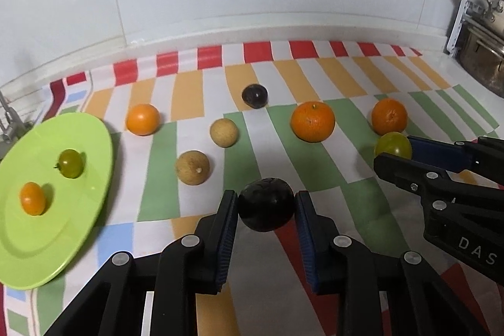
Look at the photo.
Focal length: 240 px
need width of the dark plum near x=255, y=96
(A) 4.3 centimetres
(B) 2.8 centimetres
B
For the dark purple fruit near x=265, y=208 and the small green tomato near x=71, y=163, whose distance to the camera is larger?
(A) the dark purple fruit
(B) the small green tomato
B
